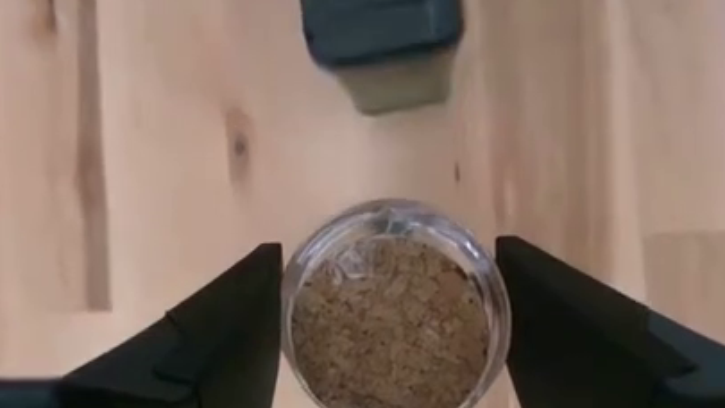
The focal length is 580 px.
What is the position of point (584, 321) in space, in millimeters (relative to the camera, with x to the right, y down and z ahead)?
(28, 15, 76)

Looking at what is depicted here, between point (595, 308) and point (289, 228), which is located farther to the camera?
point (289, 228)

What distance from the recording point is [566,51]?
18.5cm

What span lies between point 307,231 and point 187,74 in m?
0.07

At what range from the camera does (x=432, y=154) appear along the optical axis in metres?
0.19

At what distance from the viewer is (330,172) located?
0.637ft

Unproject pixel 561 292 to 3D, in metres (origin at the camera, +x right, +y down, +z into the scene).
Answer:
(0.028, 0.013, 0.085)

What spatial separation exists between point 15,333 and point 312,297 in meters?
0.17

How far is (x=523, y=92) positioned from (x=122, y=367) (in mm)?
157

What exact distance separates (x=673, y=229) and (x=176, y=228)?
0.534ft

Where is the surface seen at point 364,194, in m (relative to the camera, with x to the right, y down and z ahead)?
(0.000, -0.003, 0.193)

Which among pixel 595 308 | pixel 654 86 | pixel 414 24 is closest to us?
pixel 595 308

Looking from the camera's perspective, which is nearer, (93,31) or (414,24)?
(414,24)

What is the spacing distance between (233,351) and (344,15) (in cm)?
6.8

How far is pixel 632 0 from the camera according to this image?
0.18 meters

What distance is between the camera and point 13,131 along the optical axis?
0.20 metres

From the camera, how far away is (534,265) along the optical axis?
0.315 ft

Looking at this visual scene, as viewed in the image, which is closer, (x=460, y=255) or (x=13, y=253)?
(x=460, y=255)

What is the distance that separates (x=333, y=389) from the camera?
9.0cm

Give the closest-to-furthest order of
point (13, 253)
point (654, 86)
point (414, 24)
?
1. point (414, 24)
2. point (654, 86)
3. point (13, 253)

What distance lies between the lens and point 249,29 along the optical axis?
0.640ft

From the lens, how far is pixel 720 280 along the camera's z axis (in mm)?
184

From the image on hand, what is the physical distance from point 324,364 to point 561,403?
0.03 m
